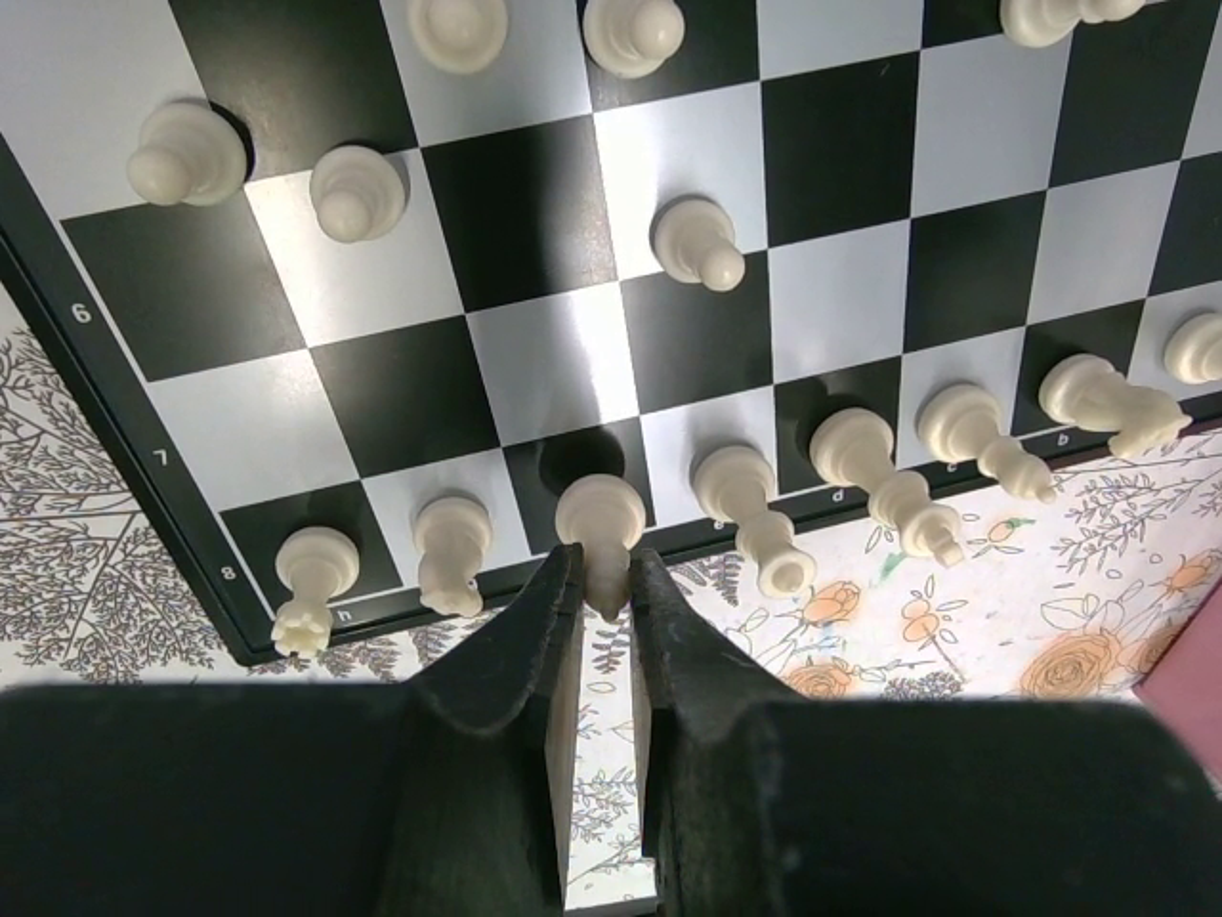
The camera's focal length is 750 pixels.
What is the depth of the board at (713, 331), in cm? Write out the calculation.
Actual span: about 25.1 cm
Opposite edges: (37, 331), (1171, 331)
Span in the image = 1171 - 37 = 1134 px
Distance = focal length * actual span / span in the image = 750 * 25.1 / 1134 = 16.6 cm
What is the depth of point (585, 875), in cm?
29.0
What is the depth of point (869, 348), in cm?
17.1
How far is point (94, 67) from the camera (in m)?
0.117
